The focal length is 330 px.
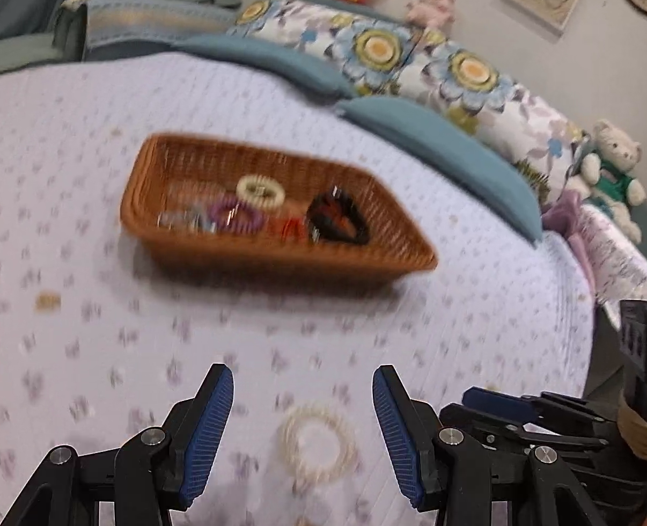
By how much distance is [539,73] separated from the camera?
0.95 metres

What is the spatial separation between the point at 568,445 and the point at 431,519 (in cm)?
10.3

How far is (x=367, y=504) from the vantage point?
162mm

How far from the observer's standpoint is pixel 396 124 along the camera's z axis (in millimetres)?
800

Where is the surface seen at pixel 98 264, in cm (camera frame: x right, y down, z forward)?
(-17.7, -0.2, 21.8)

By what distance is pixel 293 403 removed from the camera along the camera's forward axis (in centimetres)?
20.5

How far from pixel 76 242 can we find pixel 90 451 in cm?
17.7

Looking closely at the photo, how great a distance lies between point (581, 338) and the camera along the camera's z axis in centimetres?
46.7

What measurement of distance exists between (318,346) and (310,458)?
0.10m

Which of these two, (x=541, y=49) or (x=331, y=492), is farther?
(x=541, y=49)

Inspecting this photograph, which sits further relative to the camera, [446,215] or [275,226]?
[446,215]

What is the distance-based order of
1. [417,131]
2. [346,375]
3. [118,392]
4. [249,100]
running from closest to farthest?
[118,392]
[346,375]
[249,100]
[417,131]

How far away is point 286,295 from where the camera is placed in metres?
0.29

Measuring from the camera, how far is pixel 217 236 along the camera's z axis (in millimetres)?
217

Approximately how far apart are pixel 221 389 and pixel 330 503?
11.8 centimetres

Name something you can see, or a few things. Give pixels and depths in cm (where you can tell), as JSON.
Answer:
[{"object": "pale lilac bedspread", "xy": [17, 219]}, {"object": "brown woven basket", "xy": [382, 219], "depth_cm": 39.1}, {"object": "teddy bear", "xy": [613, 167]}, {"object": "cream bracelet", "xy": [318, 442]}]

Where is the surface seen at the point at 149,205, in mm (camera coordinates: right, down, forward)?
(-144, -50, 247)

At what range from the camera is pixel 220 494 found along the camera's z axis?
0.14 meters
